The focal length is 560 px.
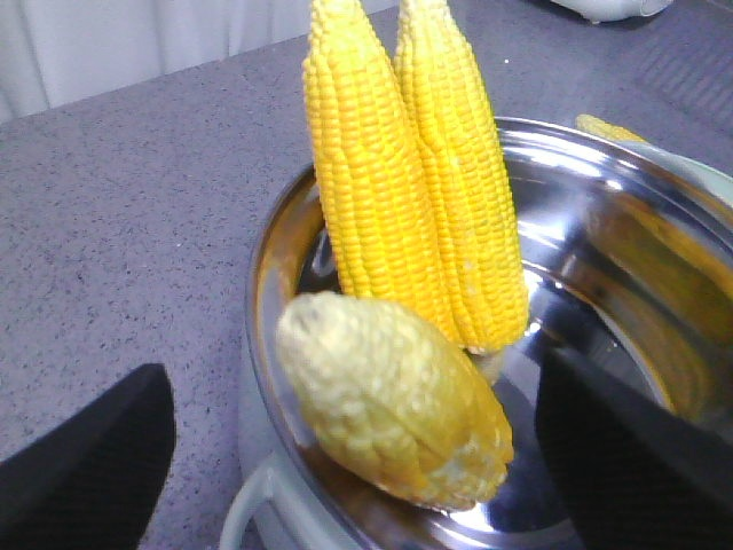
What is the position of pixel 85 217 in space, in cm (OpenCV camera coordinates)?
(-19.2, -2.4, 40.9)

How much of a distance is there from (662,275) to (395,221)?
146mm

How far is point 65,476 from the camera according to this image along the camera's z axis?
3.09 inches

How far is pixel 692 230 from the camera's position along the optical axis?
10.64 inches

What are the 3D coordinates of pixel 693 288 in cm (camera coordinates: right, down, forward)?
(16.0, 1.8, 27.1)

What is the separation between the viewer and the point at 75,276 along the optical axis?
372mm

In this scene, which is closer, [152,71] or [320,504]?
[320,504]

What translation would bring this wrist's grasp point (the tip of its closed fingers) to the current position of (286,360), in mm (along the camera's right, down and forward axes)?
(-15, -6, 6)

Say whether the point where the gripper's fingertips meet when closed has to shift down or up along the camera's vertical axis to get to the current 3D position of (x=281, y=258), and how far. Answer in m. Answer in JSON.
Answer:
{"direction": "up", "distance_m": 0.027}

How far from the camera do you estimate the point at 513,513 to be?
26.1 cm

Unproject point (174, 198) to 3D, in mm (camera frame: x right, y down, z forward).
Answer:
(-136, -39, 432)

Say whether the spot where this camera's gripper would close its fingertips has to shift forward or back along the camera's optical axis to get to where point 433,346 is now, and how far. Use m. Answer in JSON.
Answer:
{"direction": "forward", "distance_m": 0.020}

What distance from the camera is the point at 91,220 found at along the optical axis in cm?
40.7

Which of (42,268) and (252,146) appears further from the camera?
(252,146)

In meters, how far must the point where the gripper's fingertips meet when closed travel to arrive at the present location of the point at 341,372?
0.005

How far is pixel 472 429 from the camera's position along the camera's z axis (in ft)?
0.52

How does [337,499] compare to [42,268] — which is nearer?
[337,499]

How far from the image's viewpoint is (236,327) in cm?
35.9

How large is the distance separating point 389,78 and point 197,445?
0.21 m

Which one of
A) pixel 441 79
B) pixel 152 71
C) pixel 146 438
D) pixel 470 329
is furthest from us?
pixel 152 71

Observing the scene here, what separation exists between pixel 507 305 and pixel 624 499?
0.610 ft

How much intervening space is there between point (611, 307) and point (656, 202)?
6.2cm

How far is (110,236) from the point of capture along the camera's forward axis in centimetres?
39.9

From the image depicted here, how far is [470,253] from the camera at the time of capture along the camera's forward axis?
0.26 metres

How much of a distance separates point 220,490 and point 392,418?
19.6cm

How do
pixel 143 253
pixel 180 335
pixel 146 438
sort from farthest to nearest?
pixel 143 253
pixel 180 335
pixel 146 438
